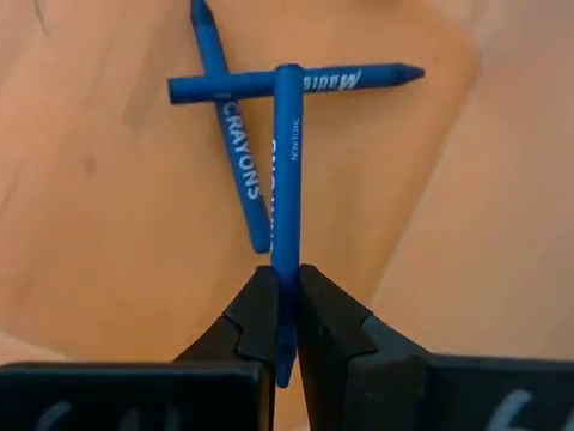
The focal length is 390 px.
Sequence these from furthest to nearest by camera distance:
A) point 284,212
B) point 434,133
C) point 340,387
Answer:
point 434,133 → point 284,212 → point 340,387

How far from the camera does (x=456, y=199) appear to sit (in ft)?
0.500

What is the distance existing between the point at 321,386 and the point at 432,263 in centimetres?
9.2

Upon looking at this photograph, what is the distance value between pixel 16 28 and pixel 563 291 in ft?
0.729

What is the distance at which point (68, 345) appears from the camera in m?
0.124

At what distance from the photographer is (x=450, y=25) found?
147 millimetres

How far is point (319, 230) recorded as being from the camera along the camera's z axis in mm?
141

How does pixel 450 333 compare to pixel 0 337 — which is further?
pixel 450 333

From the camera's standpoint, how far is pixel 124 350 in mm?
128

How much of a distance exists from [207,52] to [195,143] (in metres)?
0.029

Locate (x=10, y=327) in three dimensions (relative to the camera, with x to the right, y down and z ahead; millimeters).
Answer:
(-92, 37, 120)

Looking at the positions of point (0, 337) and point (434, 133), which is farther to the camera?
point (434, 133)

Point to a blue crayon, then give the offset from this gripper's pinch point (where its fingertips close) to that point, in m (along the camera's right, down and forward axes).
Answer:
(285, 180), offset (-0.001, -0.029, -0.014)

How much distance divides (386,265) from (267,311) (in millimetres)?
81

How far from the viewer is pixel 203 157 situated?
0.130 metres

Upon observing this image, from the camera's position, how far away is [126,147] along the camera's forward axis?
0.409ft

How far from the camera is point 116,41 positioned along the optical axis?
122 mm

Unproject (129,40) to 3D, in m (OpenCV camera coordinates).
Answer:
(-0.052, -0.058, 0.123)
